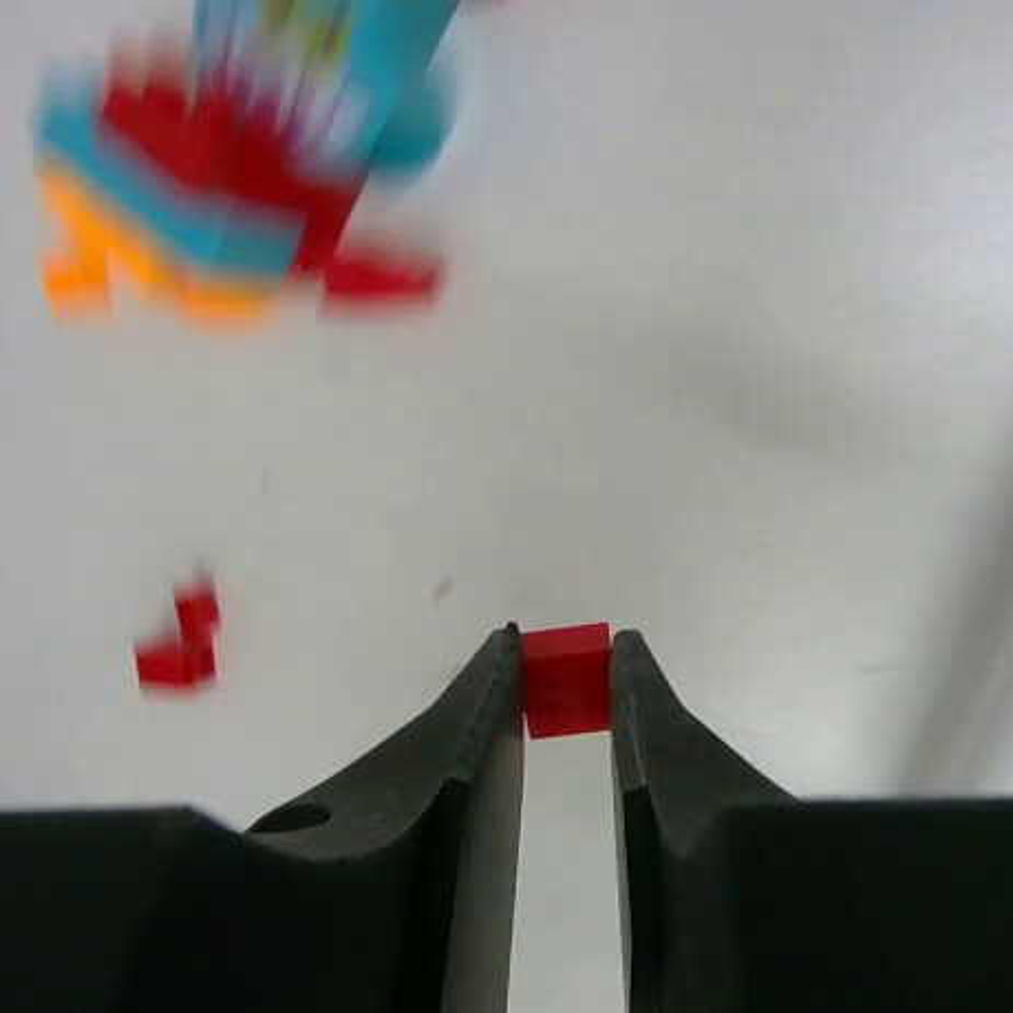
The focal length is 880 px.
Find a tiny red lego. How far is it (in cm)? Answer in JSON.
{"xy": [566, 660], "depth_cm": 14.8}
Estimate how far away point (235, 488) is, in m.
0.279
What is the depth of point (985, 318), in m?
0.207
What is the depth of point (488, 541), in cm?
25.8
